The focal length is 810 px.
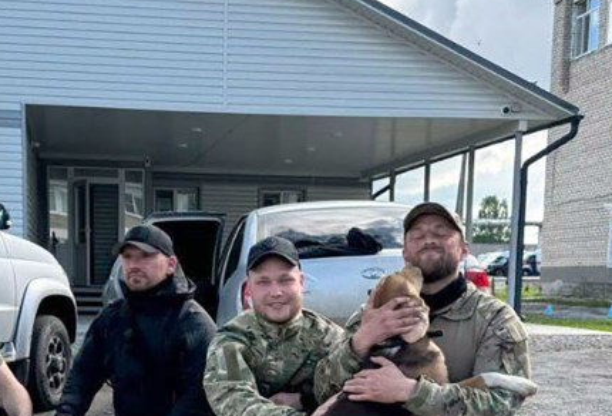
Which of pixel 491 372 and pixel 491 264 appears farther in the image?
pixel 491 264

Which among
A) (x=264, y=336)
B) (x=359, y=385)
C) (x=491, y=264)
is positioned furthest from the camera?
(x=491, y=264)

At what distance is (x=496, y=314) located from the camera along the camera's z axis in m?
3.15

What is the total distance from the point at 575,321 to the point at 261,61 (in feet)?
27.6

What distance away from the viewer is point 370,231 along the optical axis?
6560 mm

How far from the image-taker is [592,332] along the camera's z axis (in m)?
13.3

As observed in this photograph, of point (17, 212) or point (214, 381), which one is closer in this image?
point (214, 381)

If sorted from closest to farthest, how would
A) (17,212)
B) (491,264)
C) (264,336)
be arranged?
(264,336) → (17,212) → (491,264)

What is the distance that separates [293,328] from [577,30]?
28.4 metres

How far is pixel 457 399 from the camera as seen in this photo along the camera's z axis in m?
2.79

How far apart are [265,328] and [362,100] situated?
9.80 metres

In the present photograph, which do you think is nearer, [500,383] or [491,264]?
[500,383]

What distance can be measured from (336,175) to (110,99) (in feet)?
34.1

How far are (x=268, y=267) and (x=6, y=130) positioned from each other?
957cm

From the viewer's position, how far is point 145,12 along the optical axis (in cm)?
1218

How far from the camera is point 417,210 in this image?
128 inches

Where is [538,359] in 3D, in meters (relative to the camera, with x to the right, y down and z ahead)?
(2.89, 1.92, 10.51)

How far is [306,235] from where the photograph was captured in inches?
257

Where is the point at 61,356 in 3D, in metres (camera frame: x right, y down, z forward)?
(-2.16, 1.32, 6.88)

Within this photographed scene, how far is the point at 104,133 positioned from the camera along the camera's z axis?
49.0 ft

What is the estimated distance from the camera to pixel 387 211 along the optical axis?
6880 mm

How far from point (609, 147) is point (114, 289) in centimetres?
2153

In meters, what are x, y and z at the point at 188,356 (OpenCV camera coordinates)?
(-0.52, 0.66, 3.52)
